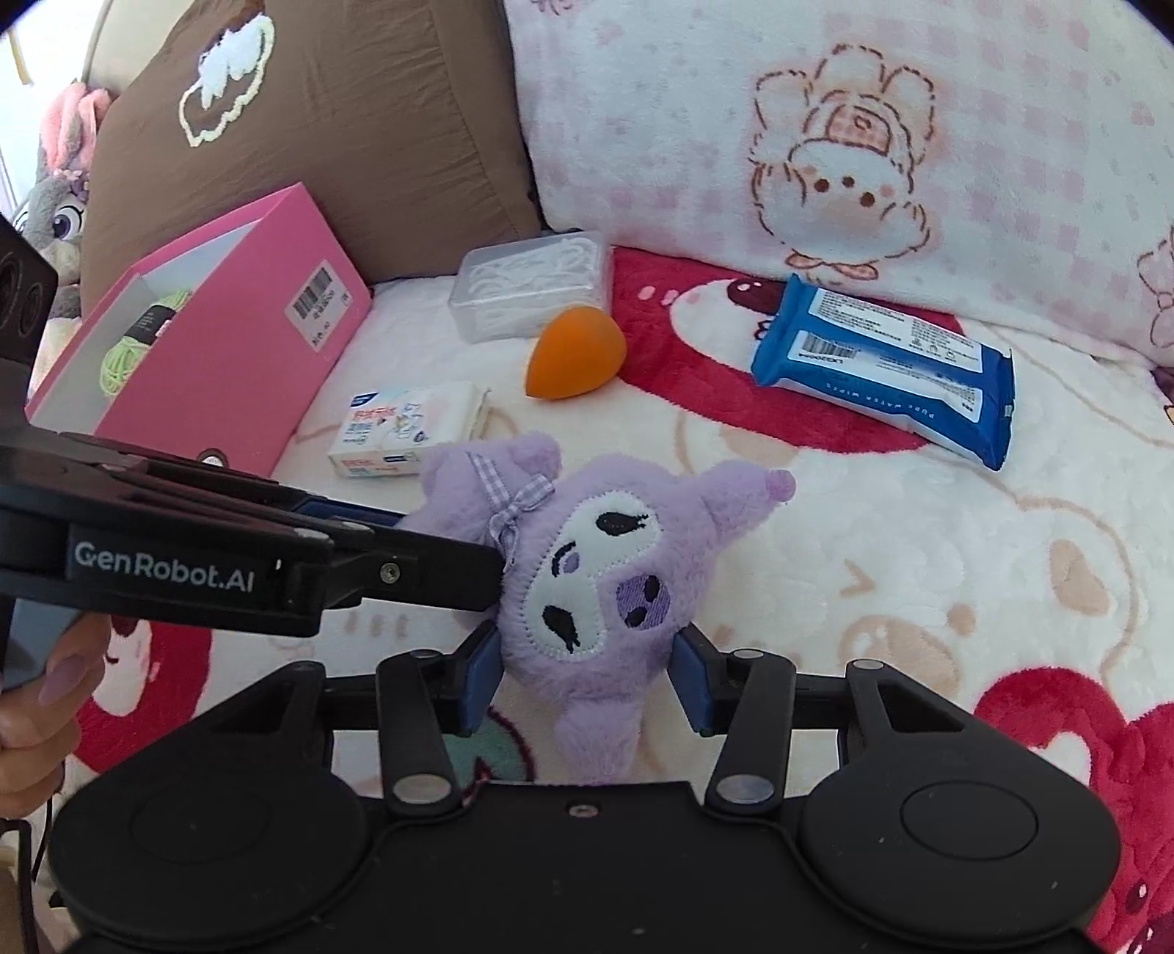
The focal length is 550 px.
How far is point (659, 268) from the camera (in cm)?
30.4
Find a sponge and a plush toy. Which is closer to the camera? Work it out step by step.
Sponge: pixel (576, 353), depth ≈ 24.6 cm
Plush toy: pixel (594, 566), depth ≈ 13.4 cm
Depths: 13.4 < 24.6
Closer to the camera: plush toy
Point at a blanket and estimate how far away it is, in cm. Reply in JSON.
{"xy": [917, 588], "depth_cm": 17.6}
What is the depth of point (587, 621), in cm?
13.3
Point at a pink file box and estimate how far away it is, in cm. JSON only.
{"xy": [213, 323], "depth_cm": 23.1}
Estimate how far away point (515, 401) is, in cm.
27.2
